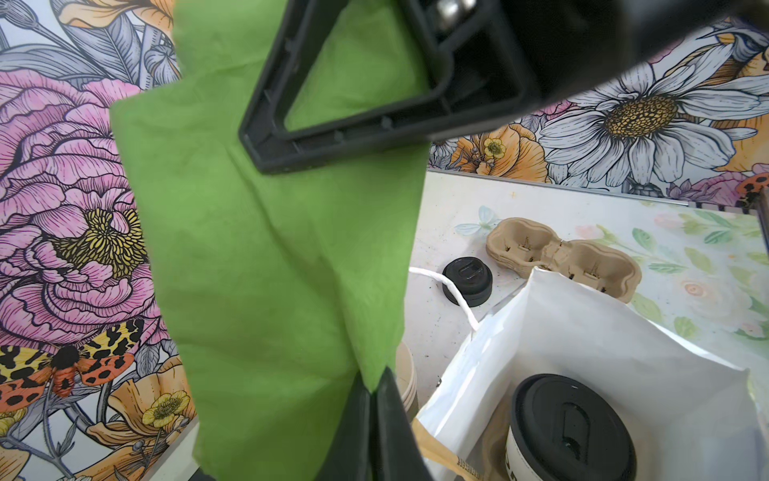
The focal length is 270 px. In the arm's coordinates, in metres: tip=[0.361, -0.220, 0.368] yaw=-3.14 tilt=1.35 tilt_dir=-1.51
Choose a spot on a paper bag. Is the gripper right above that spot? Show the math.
Paper bag: pixel (603, 333)
Spot straight below the gripper: (372, 387)
Error right in the image ≈ 0.143 m
Error up in the image ≈ 0.066 m
Image right, in the arm's axes = (cos(yaw), sin(yaw)) = (cos(-3.14), sin(-3.14)) = (-1.000, -0.002)
Image up, in the arm's axes = (-sin(yaw), cos(yaw)) = (0.002, -1.000)
Move = error right · image right + error up · image up = 0.143 · (-1.000, -0.002) + 0.066 · (0.002, -1.000) = (-0.143, -0.066) m
New position = tip + move = (0.361, -0.220) + (-0.143, -0.066) = (0.218, -0.286) m
Distance to move = √((-0.143)² + (-0.066)²) = 0.157 m
Lined up (within 0.02 m)? 0.157 ≥ 0.02, so no
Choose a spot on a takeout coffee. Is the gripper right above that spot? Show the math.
Takeout coffee: pixel (570, 429)
Spot straight below the gripper: (372, 387)
Error right in the image ≈ 0.113 m
Error up in the image ≈ 0.030 m (measured in the arm's xy plane; from this camera angle, the point appears below the landing spot)
Image right, in the arm's axes = (cos(yaw), sin(yaw)) = (cos(-3.14), sin(-3.14)) = (-1.000, -0.002)
Image up, in the arm's axes = (-sin(yaw), cos(yaw)) = (0.002, -1.000)
Move = error right · image right + error up · image up = 0.113 · (-1.000, -0.002) + 0.030 · (0.002, -1.000) = (-0.113, -0.030) m
New position = tip + move = (0.361, -0.220) + (-0.113, -0.030) = (0.248, -0.250) m
Distance to move = √((-0.113)² + (-0.030)²) = 0.117 m
Lined up (within 0.02 m)? 0.117 ≥ 0.02, so no
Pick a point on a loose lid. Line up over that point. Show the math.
Loose lid: pixel (467, 281)
Spot straight below the gripper: (372, 387)
Error right in the image ≈ 0.091 m
Error up in the image ≈ 0.277 m
Image right, in the arm's axes = (cos(yaw), sin(yaw)) = (cos(-3.14), sin(-3.14)) = (-1.000, -0.002)
Image up, in the arm's axes = (-sin(yaw), cos(yaw)) = (0.002, -1.000)
Move = error right · image right + error up · image up = 0.091 · (-1.000, -0.002) + 0.277 · (0.002, -1.000) = (-0.090, -0.277) m
New position = tip + move = (0.361, -0.220) + (-0.090, -0.277) = (0.271, -0.497) m
Distance to move = √((-0.090)² + (-0.277)²) = 0.291 m
Lined up before the move (within 0.02 m)? 0.291 ≥ 0.02, so no
